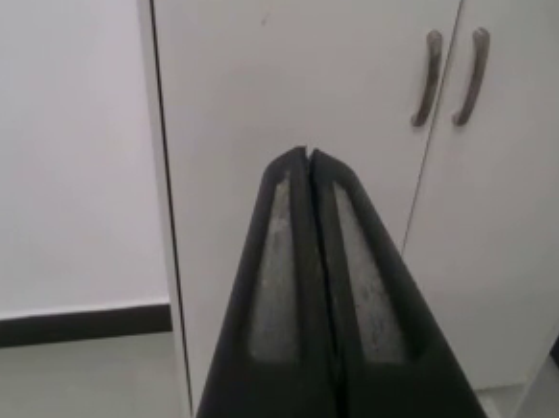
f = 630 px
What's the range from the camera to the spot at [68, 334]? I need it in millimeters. 1033 mm
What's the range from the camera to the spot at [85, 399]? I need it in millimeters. 980 mm
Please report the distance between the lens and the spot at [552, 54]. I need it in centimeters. 52.7 cm
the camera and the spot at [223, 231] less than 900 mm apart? yes
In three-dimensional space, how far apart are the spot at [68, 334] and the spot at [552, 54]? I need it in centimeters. 83.7 cm
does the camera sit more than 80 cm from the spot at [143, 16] no
